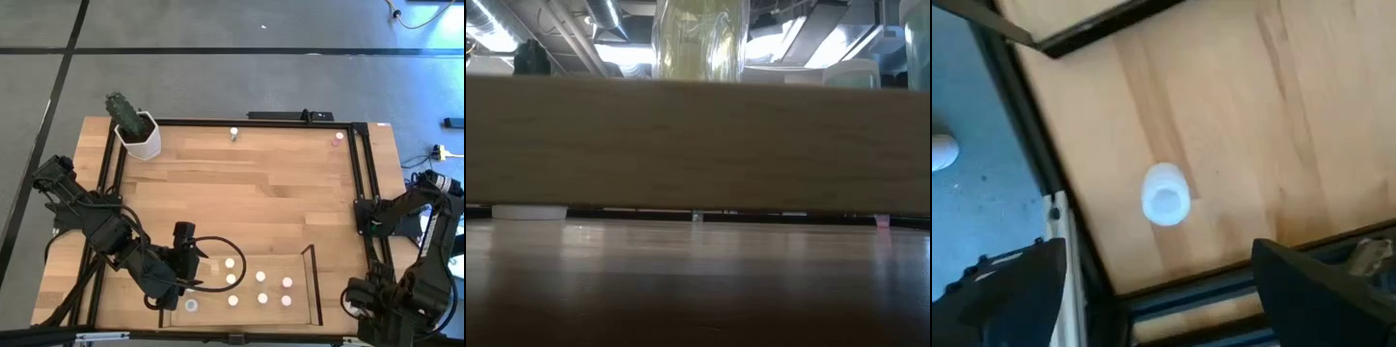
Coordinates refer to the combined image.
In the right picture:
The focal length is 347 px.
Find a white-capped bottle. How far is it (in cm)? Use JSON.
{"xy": [1165, 197], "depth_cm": 22.0}
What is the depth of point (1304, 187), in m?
0.270
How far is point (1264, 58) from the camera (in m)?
0.246
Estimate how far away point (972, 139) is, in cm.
114.8
